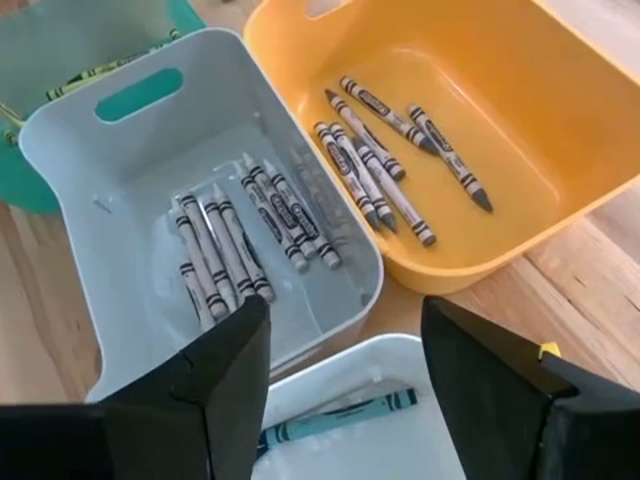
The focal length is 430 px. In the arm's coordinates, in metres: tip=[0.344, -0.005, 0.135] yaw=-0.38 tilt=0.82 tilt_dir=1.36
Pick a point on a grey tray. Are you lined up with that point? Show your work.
Grey tray: pixel (66, 160)
Where the gripper would land if it went straight down: (375, 372)
Offset right in the image ≈ -0.178 m
Offset up in the image ≈ 0.125 m
Image right, in the arm's axes = (cos(yaw), sin(yaw)) = (cos(-0.38), sin(-0.38)) = (0.929, -0.371)
Image up, in the arm's axes = (-sin(yaw), cos(yaw)) = (0.371, 0.929)
Move = offset right * image right + offset up * image up = -0.178 * (0.929, -0.371) + 0.125 * (0.371, 0.929) = (-0.119, 0.182) m
Goal = tip + move = (0.344, -0.005) + (-0.119, 0.182) = (0.225, 0.177) m
Length of the move = sqrt((-0.119)^2 + 0.182^2) = 0.217 m
Lined up (within 0.02 m)? 0.217 >= 0.02, so no
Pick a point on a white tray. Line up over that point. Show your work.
White tray: pixel (338, 380)
Where the gripper would land if it went straight down: (375, 372)
Offset right in the image ≈ -0.018 m
Offset up in the image ≈ -0.004 m
Image right, in the arm's axes = (cos(yaw), sin(yaw)) = (cos(-0.38), sin(-0.38)) = (0.929, -0.371)
Image up, in the arm's axes = (-sin(yaw), cos(yaw)) = (0.371, 0.929)
Move = offset right * image right + offset up * image up = -0.018 * (0.929, -0.371) + (-0.004) * (0.371, 0.929) = (-0.018, 0.003) m
Goal = tip + move = (0.344, -0.005) + (-0.018, 0.003) = (0.326, -0.002) m
Length of the move = sqrt((-0.018)^2 + 0.003^2) = 0.018 m
Lined up before the move (within 0.02 m)? 0.018 < 0.02, so yes
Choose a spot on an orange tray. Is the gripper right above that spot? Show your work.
Orange tray: pixel (624, 148)
Where the gripper would land if it went straight down: (375, 372)
Offset right in the image ≈ 0.126 m
Offset up in the image ≈ 0.099 m
Image right, in the arm's axes = (cos(yaw), sin(yaw)) = (cos(-0.38), sin(-0.38)) = (0.929, -0.371)
Image up, in the arm's axes = (-sin(yaw), cos(yaw)) = (0.371, 0.929)
Move = offset right * image right + offset up * image up = 0.126 * (0.929, -0.371) + 0.099 * (0.371, 0.929) = (0.154, 0.045) m
Goal = tip + move = (0.344, -0.005) + (0.154, 0.045) = (0.498, 0.040) m
Length of the move = sqrt(0.154^2 + 0.045^2) = 0.160 m
Lined up (within 0.02 m)? 0.160 >= 0.02, so no
